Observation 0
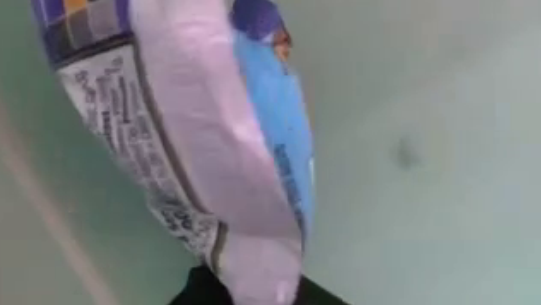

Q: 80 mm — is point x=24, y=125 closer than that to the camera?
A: no
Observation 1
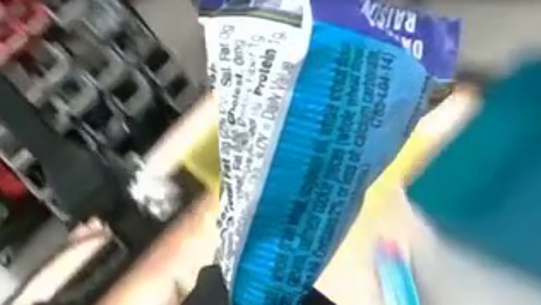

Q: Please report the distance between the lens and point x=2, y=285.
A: approx. 1888 mm
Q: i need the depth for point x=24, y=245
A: approx. 2663 mm
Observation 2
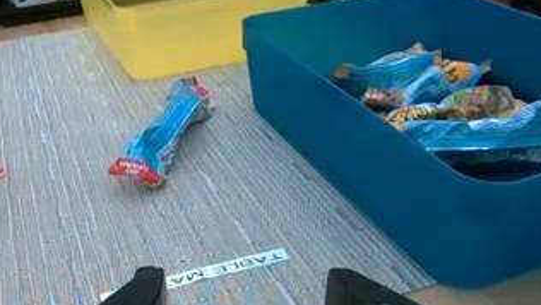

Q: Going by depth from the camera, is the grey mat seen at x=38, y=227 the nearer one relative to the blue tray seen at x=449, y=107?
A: yes
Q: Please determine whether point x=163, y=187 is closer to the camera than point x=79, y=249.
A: no
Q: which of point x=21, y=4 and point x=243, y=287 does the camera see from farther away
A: point x=21, y=4
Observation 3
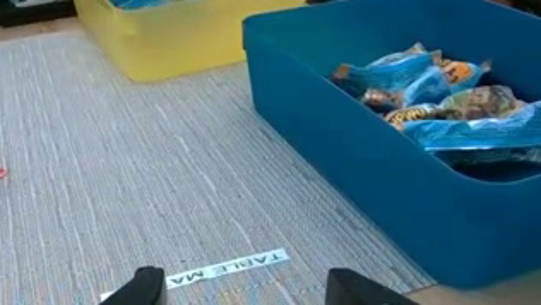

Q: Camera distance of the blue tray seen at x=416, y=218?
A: approx. 283 mm
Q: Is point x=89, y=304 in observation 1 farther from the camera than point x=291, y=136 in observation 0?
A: yes
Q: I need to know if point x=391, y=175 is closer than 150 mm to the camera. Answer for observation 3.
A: no
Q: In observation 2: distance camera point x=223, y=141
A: approx. 401 mm
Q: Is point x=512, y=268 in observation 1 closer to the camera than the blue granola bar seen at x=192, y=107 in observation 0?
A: no
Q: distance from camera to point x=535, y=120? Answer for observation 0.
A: approx. 132 mm
